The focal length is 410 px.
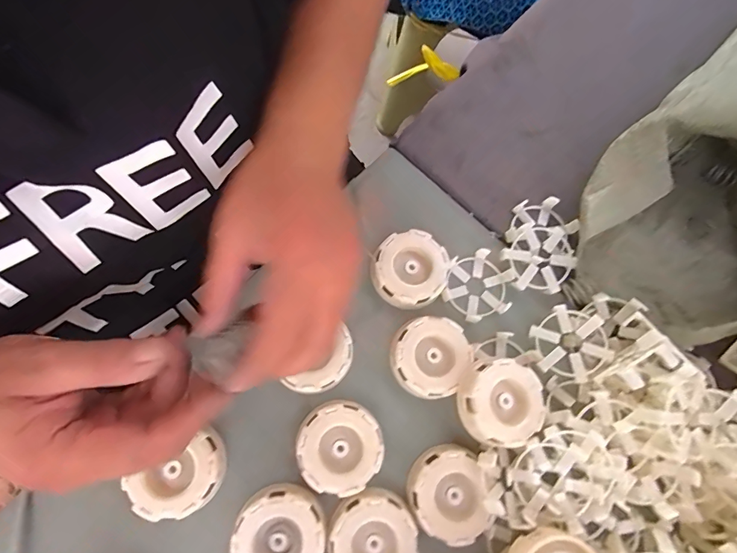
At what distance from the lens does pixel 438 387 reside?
30.6 cm

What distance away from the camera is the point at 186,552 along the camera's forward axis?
0.934ft

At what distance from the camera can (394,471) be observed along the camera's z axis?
0.31 m

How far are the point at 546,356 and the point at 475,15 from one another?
66.0 cm

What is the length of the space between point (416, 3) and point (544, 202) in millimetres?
571

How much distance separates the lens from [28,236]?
0.675 feet

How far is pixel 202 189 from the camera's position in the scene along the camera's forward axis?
252 millimetres

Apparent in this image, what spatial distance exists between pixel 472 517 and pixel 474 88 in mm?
374

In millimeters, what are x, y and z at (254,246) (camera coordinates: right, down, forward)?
(-59, -16, 213)

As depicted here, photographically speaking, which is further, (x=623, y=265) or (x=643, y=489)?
(x=623, y=265)

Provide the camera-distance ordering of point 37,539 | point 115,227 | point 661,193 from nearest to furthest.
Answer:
point 115,227
point 37,539
point 661,193

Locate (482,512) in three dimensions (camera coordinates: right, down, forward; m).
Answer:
(0.078, 0.163, 0.282)

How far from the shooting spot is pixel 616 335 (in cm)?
33.0

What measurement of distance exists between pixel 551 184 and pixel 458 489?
26.3 centimetres

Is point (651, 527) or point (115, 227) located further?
point (651, 527)

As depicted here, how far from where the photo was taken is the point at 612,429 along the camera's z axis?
285 millimetres

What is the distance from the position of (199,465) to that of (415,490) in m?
0.15

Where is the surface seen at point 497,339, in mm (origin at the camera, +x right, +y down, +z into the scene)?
(106, 52, 335)

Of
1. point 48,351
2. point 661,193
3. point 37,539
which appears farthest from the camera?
point 661,193

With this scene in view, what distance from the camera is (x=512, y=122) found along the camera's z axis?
398 mm

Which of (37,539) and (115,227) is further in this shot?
(37,539)

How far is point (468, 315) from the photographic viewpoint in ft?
1.10

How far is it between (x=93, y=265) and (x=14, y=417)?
85 millimetres
